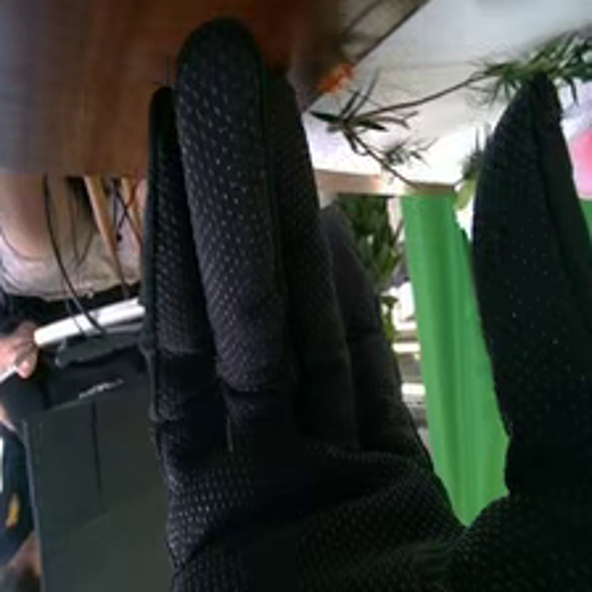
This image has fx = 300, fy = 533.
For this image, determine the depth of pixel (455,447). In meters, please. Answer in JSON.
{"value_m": 1.41}
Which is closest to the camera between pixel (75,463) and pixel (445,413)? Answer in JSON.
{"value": "pixel (75,463)"}
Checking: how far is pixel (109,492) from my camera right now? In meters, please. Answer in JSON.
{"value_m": 0.71}
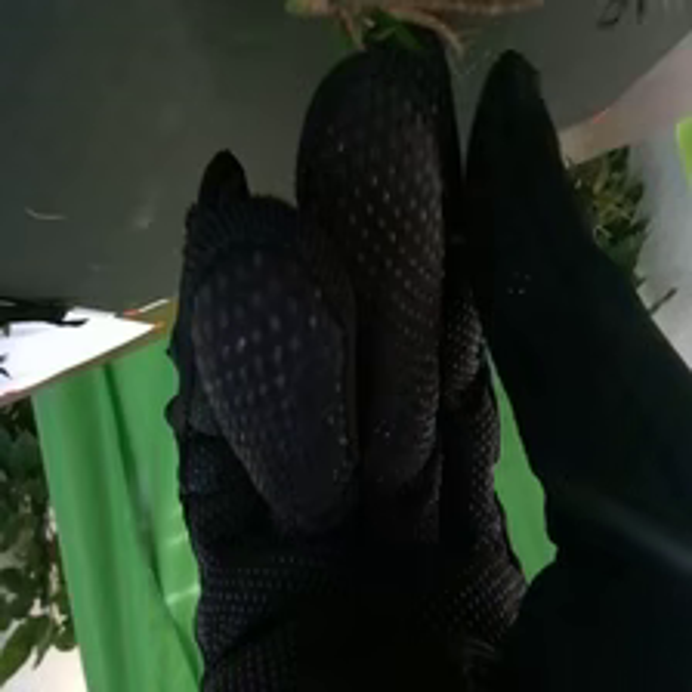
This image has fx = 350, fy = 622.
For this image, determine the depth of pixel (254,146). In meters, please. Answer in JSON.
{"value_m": 0.17}
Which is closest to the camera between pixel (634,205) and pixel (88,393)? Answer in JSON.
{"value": "pixel (88,393)"}
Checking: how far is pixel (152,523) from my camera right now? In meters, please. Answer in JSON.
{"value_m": 1.28}
